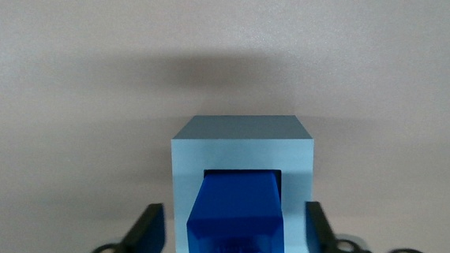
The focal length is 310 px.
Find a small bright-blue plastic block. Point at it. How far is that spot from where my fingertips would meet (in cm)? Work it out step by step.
Where the fingertips would meet: at (237, 205), depth ~ 15.5 cm
Small bright-blue plastic block: at (236, 227), depth ~ 14.3 cm
Forward = object depth - fingertip depth = 14.3 - 15.5 = -1.2 cm
Right of the fingertips ~ 0.0 cm
Down from the fingertips ~ 0.6 cm
Total distance = sqrt(forward**2 + right**2 + down**2) = sqrt((-1.2)**2 + 0.0**2 + 0.6**2) = 1.3 cm
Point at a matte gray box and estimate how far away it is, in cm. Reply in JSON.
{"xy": [241, 147], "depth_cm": 19.3}
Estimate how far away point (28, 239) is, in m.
0.281
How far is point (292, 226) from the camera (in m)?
0.201
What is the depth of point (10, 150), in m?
0.270
